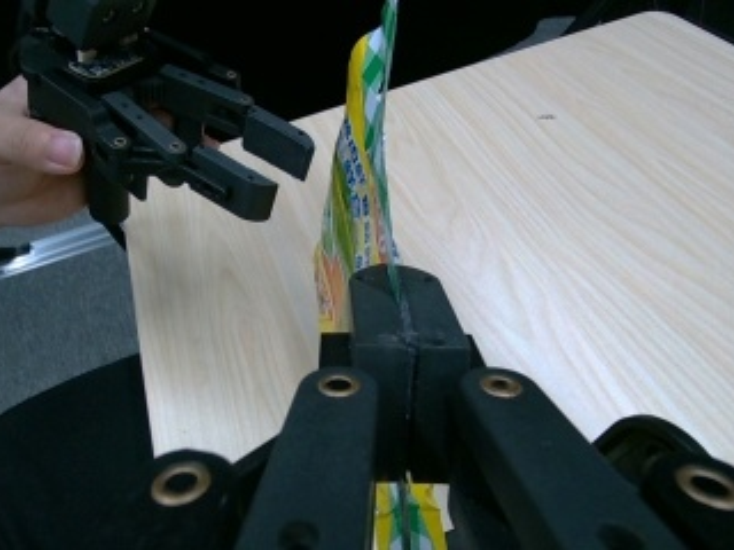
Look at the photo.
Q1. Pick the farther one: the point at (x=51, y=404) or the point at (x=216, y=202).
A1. The point at (x=51, y=404) is farther.

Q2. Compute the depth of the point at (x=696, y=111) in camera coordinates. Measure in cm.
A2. It's about 44.0 cm away.

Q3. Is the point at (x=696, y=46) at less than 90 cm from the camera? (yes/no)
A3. Yes

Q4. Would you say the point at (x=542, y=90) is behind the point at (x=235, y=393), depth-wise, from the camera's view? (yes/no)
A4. Yes

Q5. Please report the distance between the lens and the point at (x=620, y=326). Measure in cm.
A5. That's 31.8 cm.

